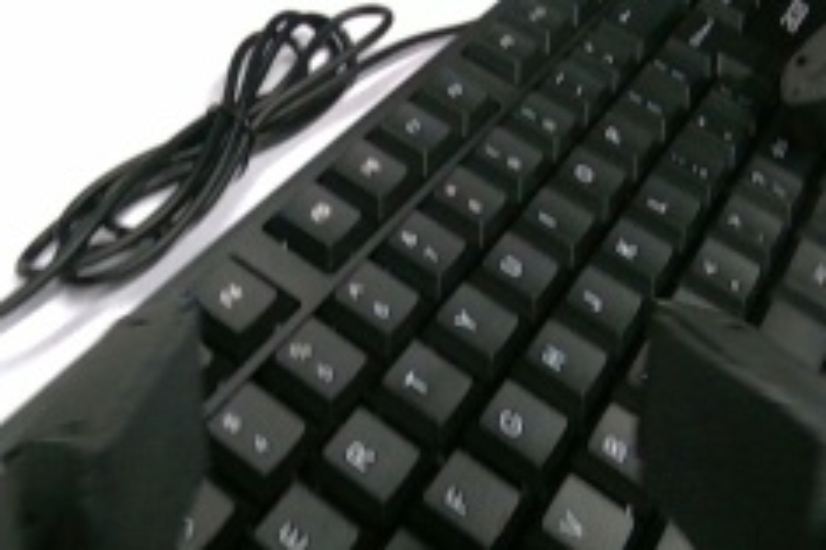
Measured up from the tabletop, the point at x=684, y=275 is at 0.02 meters.
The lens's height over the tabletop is 0.15 meters.
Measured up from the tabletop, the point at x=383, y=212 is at 0.02 meters.
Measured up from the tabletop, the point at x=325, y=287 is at 0.02 meters.
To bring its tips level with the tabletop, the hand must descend 0.05 meters.
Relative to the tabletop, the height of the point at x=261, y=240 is 0.02 meters.
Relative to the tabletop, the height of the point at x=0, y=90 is 0.00 meters.
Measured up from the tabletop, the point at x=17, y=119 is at 0.00 meters.
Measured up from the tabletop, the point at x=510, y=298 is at 0.02 meters.
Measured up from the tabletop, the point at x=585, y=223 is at 0.02 meters.
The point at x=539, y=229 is 0.02 meters above the tabletop.
